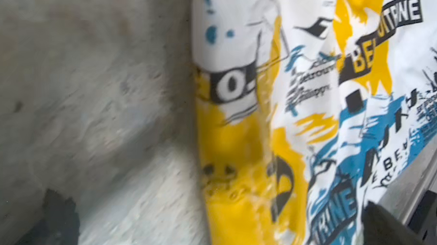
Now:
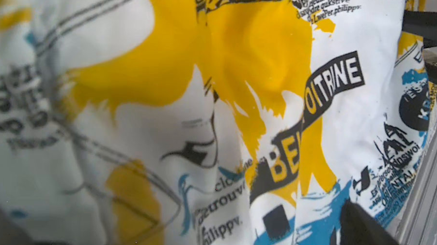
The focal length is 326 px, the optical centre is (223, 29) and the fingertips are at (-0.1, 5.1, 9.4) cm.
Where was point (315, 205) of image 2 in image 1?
[381, 103]
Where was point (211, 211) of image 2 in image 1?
[309, 79]
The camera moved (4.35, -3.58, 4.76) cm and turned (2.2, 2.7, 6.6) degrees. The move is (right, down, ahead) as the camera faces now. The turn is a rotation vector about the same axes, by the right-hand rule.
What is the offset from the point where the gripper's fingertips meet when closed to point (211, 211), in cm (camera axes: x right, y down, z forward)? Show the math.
Same point in image 1: (309, 79)
Lens distortion: small
With the camera's turn undone = (309, 79) rotated by (-2.2, -2.7, -6.6) degrees = (299, 82)
Disparity in y = 82 - 211 = -129 px
Pixels from centre = 82 - 29 = 53 px
Depth = (focal length * move down - pixels from centre * move ahead) / disparity = (326 * (-3.58) - 53 * 4.76) / (-129) = (-1167.08 - 252.28) / (-129) = -1419.36 / (-129) = 11.0 cm
Right of the camera ≈ -0.4 cm
Down from the camera ≈ 5.7 cm
From the fingertips = (right, down, depth) - fingertips = (-0.4, 5.7, 11.0) - (-0.1, 5.1, 9.4) = (-0.3, 0.6, 1.6) cm
Would the fingertips close on that exact spot? maybe
